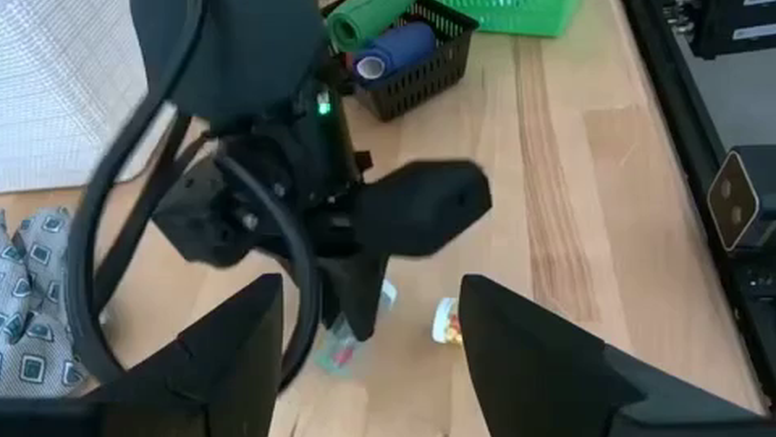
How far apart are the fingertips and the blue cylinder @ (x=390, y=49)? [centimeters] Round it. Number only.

37

